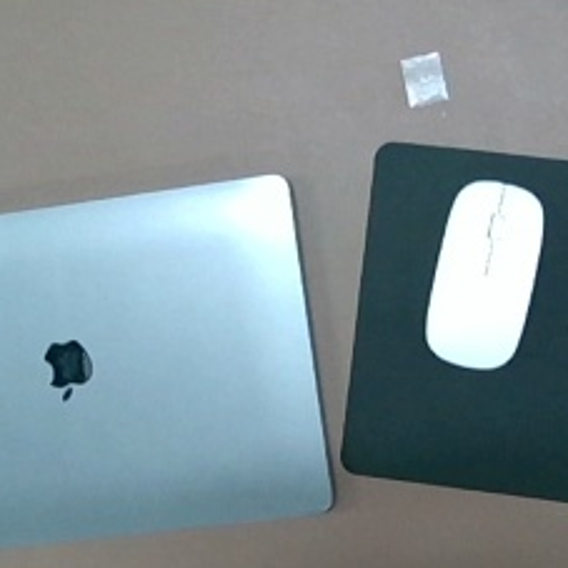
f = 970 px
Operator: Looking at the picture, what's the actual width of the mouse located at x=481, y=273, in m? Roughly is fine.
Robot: 0.06 m
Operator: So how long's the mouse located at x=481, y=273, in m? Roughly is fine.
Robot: 0.11 m
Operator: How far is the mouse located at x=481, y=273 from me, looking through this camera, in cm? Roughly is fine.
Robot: 59 cm
